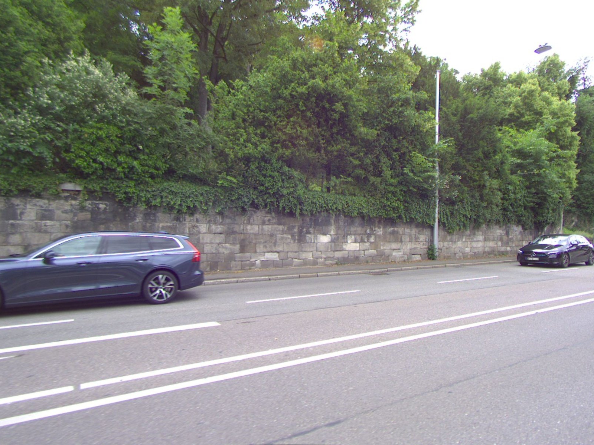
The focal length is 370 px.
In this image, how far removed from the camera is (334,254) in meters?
14.6

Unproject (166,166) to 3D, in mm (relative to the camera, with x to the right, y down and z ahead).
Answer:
(-4313, -1773, 12057)

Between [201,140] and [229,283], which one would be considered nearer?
[229,283]

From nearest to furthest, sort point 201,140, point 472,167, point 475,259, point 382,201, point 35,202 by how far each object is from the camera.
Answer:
point 35,202
point 201,140
point 382,201
point 475,259
point 472,167

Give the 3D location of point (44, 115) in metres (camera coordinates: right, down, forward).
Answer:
(-6.52, -2.65, 9.39)

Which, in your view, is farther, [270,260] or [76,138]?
[270,260]

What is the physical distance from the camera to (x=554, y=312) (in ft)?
21.8

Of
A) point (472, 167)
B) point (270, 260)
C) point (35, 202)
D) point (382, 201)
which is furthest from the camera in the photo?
point (472, 167)

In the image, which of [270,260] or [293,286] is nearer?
[293,286]

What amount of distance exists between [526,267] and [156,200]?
13.6m

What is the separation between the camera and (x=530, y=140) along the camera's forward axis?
2318 cm

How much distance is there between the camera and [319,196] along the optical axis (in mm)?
13880

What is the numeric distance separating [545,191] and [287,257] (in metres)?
17.8

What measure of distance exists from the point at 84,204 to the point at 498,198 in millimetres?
20035

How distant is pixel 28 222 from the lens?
365 inches

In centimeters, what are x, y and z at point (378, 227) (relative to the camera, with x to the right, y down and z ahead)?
(356, 20, 1599)

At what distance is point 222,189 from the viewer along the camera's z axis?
467 inches

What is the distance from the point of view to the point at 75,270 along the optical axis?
6520 mm

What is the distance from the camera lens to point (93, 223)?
10045mm

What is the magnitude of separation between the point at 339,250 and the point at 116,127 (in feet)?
29.3

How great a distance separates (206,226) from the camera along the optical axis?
1174cm

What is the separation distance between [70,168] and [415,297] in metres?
9.34

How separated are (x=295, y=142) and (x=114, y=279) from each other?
318 inches
